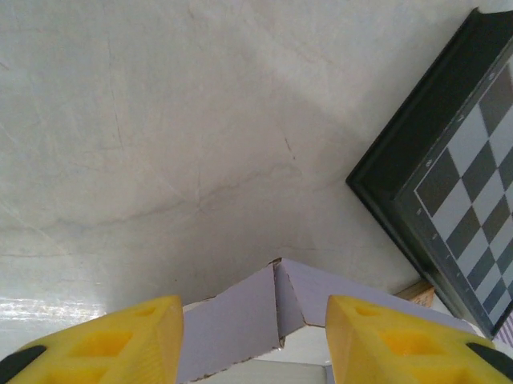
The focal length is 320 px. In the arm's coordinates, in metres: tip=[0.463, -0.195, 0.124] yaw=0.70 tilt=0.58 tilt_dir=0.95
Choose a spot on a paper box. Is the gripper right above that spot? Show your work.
Paper box: at (266, 320)
Spot straight below the gripper: (156, 211)
Offset right in the picture ~ 0.011 m
Offset up in the picture ~ -0.015 m
Picture right, in the arm's axes = (cos(yaw), sin(yaw)) = (cos(0.70), sin(0.70)) = (0.765, 0.644)
Picture up, in the arm's axes = (-sin(yaw), cos(yaw)) = (-0.644, 0.765)
Move = offset right * picture right + offset up * picture up = 0.011 * (0.765, 0.644) + (-0.015) * (-0.644, 0.765) = (0.018, -0.004) m
Target = tip + move = (0.463, -0.195) + (0.018, -0.004) = (0.481, -0.199) m
Distance to move = sqrt(0.018**2 + (-0.004)**2) = 0.018 m
Lined up (within 0.02 m)? 0.018 < 0.02, so yes
